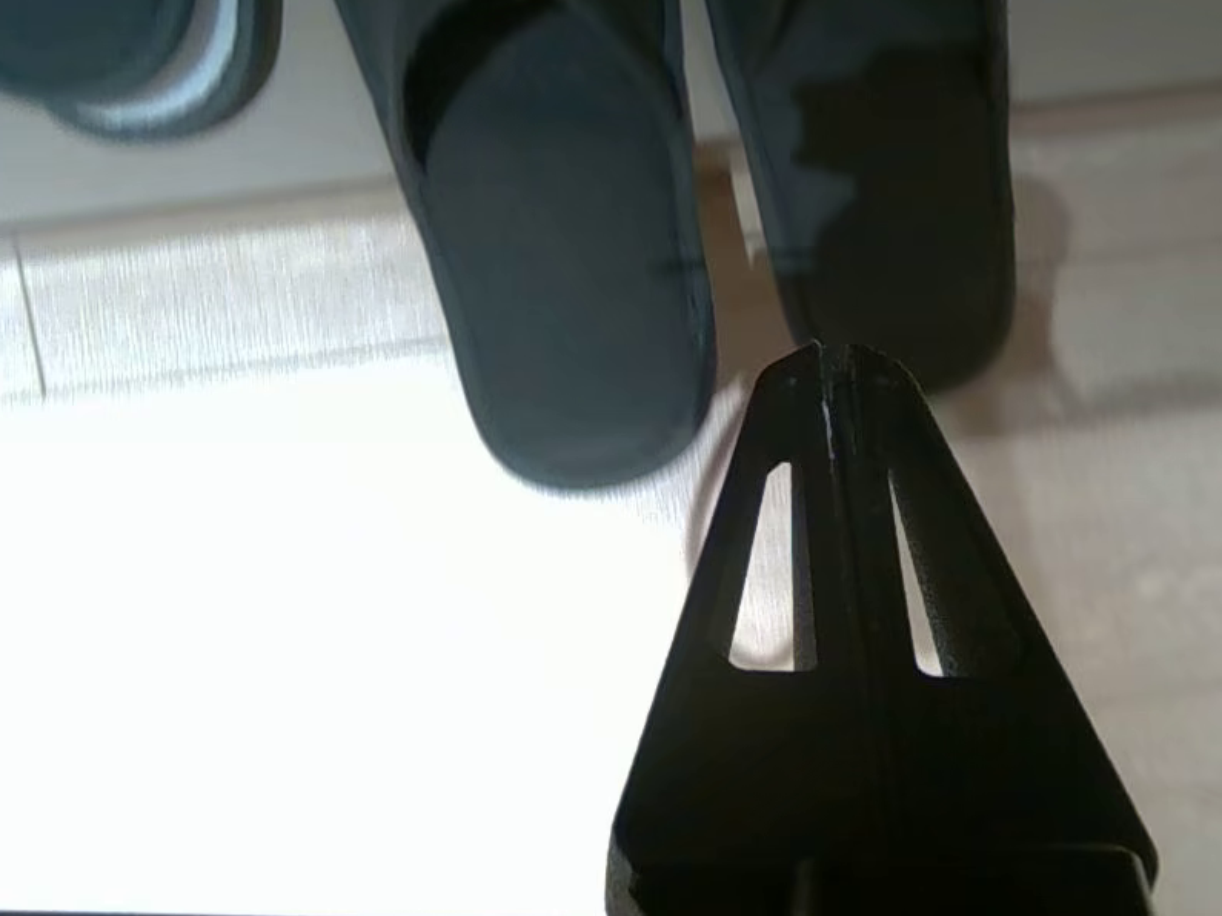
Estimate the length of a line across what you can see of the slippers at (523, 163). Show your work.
Real size ≈ 9.7 cm
Edges: (399, 177), (691, 146)
Size in the image = √((691 − 399)² + (177 − 146)²) = 294 px
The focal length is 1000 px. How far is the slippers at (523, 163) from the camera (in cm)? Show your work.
Distance = focal length × real size ÷ size in the image = 1000 × 9.7 ÷ 294 = 33.0 cm
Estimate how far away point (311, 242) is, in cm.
41.7
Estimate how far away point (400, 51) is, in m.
0.292
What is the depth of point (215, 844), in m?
0.428
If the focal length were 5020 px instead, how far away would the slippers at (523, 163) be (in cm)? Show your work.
Distance = focal length × real size ÷ size in the image = 5020 × 9.7 ÷ 294 = 165.6 cm
